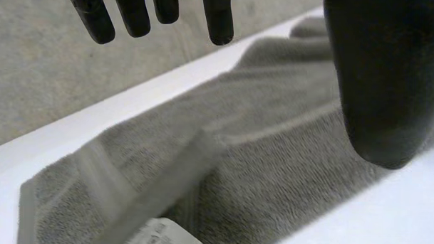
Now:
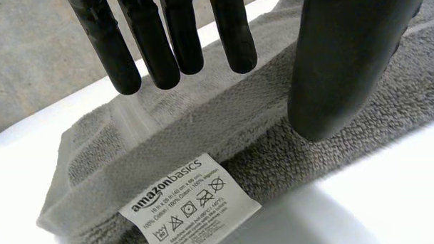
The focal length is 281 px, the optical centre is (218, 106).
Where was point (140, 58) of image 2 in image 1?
[102, 100]
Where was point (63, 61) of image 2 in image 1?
[20, 100]
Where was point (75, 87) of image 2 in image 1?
[30, 126]
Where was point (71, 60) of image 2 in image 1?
[29, 100]
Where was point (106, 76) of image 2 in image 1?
[67, 116]
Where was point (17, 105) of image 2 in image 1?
out of view
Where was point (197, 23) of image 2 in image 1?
[161, 68]
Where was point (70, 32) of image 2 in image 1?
[31, 72]
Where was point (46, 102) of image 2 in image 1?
out of view
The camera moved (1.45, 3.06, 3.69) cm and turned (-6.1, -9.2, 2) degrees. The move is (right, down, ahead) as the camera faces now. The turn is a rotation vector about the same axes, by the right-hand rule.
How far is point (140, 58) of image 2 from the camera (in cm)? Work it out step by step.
In image 1: (102, 100)
Lens distortion: small
Corrected for the turn = (102, 100) rotated by (6.1, 9.2, -2) degrees = (151, 74)
Parallax in y = 74 − 58 = 16 px
Pixels from centre = 74 − 106 = -32 px
Depth = (focal length × move down − pixels from centre × move ahead) / parallax = (281 × 3.06 − (-32) × 3.69) / 16 = (859.86 − (-118.08)) / 16 = 977.94 / 16 = 61.1 cm
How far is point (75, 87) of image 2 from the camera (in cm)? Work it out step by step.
In image 1: (30, 126)
Lens distortion: small
Corrected for the turn = (30, 126) rotated by (6.1, 9.2, -2) degrees = (90, 101)
Parallax in x = 90 − 75 = 15 px
Pixels from centre = 90 − 218 = -128 px
Depth = (focal length × move right − pixels from centre × move ahead) / parallax = (281 × 1.45 − (-128) × 3.69) / 15 = (407.45 − (-472.32)) / 15 = 879.77 / 15 = 58.7 cm
